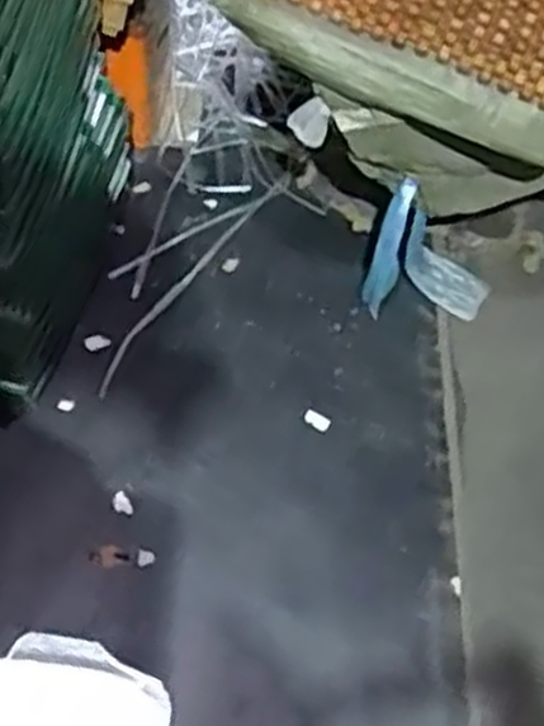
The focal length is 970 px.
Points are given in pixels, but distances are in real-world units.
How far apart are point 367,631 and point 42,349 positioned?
0.585m

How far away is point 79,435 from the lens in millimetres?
1333

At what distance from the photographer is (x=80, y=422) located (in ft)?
4.405

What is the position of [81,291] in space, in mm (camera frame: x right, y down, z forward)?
(-288, -109, 1450)

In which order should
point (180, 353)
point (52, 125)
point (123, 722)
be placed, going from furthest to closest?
point (180, 353), point (52, 125), point (123, 722)

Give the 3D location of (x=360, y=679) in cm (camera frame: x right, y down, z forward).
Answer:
(10.3, 37.0, 117.2)

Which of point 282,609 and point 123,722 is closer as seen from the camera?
point 123,722

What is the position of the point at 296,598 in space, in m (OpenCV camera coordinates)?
(0.029, 0.289, 1.222)

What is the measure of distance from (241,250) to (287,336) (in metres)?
0.169

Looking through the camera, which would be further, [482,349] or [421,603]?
[482,349]

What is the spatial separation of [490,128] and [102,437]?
654 millimetres

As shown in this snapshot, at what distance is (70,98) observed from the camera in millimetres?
1226

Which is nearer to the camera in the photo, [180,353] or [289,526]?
[289,526]

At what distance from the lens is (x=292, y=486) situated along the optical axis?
1.303 m

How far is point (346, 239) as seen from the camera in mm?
1530

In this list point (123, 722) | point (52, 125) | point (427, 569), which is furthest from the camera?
point (427, 569)

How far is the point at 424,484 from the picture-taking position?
1.333 meters

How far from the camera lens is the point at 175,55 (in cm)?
169.8

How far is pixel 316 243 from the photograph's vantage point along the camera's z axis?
1526mm

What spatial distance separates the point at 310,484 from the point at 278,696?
0.891ft

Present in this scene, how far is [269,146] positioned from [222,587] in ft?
2.471

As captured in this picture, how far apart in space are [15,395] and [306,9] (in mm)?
626

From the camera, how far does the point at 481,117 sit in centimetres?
118.1
